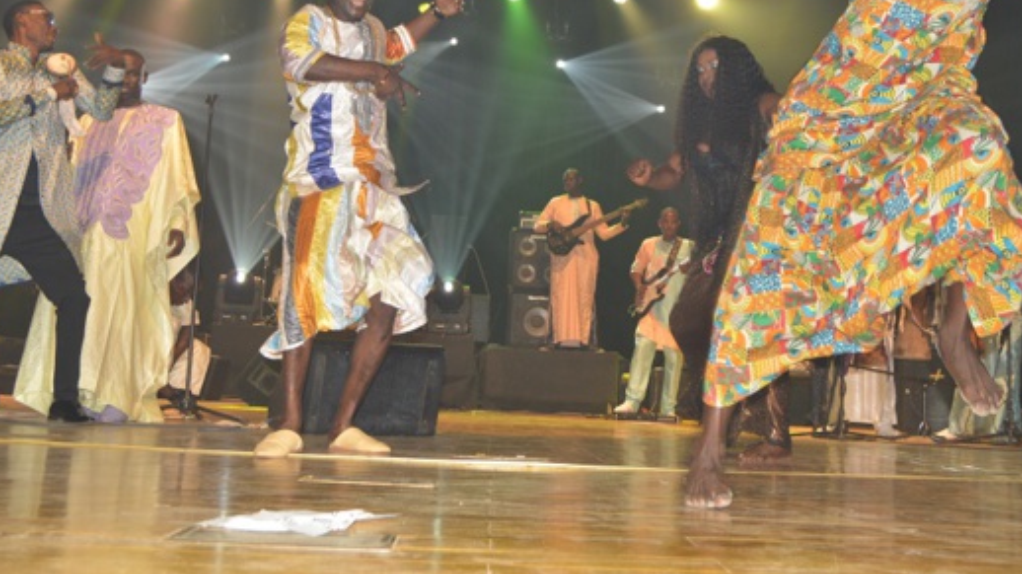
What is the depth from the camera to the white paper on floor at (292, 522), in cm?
224.7
